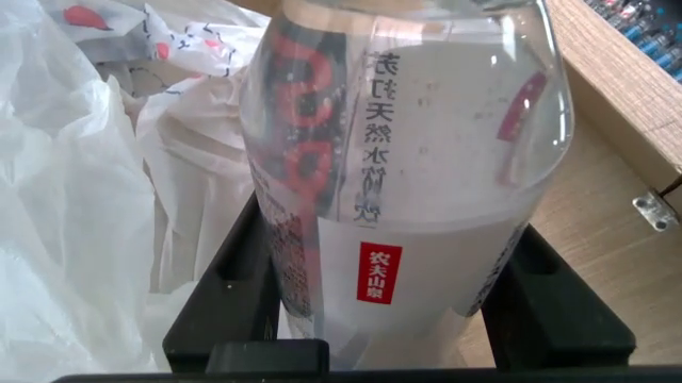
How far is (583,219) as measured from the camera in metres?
0.302

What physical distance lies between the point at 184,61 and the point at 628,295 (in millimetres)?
400

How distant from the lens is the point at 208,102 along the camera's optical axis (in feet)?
0.931

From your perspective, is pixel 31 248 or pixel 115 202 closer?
pixel 31 248

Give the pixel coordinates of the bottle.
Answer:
(405, 160)

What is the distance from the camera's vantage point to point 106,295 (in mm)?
120

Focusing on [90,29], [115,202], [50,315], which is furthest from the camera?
[90,29]

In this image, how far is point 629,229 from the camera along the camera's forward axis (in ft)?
0.949

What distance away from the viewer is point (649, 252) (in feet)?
0.925

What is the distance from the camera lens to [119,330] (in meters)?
0.116

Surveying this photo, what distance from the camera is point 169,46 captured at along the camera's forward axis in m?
0.261

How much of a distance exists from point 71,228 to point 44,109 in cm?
5.5

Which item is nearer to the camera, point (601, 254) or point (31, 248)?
point (31, 248)

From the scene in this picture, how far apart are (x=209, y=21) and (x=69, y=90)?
0.142 metres

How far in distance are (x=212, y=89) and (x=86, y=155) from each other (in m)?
0.155

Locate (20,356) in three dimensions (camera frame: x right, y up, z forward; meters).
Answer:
(-0.091, -0.048, 0.098)

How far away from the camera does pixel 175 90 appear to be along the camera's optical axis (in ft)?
0.890

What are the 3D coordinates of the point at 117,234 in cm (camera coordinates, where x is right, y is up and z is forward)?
(-8.9, -1.8, 13.8)
